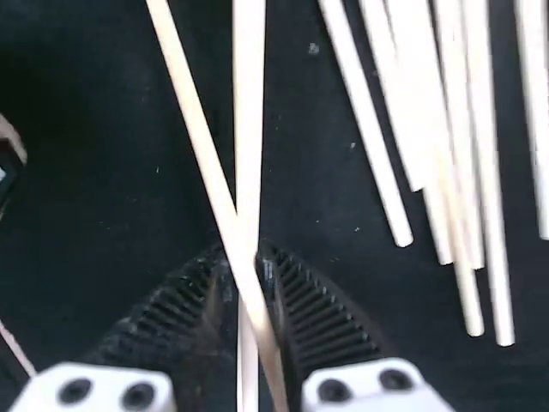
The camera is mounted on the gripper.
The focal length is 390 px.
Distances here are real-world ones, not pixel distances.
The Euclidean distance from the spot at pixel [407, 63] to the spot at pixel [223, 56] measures 6.7 cm.
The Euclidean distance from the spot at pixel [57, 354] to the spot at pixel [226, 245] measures 11.1 cm.
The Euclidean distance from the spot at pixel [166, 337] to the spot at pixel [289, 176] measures 8.4 cm.
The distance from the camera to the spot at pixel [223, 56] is 14.1 cm.
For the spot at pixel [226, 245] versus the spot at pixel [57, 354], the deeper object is the spot at pixel [57, 354].
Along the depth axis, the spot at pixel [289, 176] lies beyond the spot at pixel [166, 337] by 6.6 cm.
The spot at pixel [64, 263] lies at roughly 16.3 cm from the camera.
